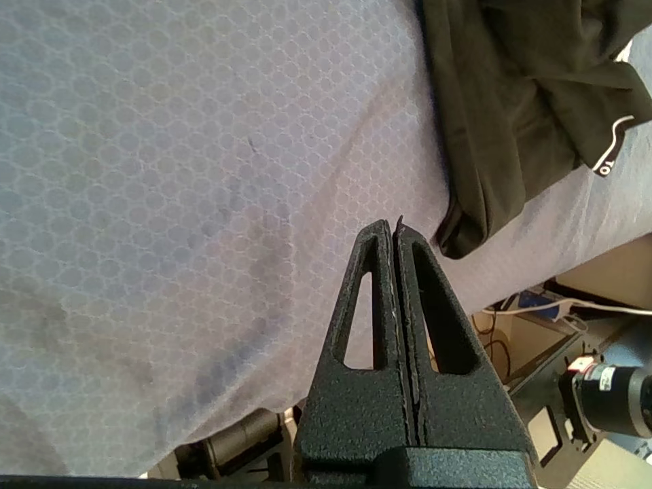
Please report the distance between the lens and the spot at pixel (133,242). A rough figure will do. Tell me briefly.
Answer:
The camera sees the spot at pixel (133,242) at a depth of 175 mm.
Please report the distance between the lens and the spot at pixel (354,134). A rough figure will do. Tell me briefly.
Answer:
The camera sees the spot at pixel (354,134) at a depth of 231 mm.
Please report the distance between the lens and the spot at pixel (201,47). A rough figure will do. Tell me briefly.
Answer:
The camera sees the spot at pixel (201,47) at a depth of 176 mm.
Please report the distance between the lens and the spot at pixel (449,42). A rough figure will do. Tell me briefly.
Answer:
The camera sees the spot at pixel (449,42) at a depth of 246 mm.
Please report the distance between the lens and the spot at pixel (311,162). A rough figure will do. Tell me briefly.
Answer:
The camera sees the spot at pixel (311,162) at a depth of 217 mm.
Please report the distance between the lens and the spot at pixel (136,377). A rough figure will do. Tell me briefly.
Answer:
The camera sees the spot at pixel (136,377) at a depth of 193 mm.
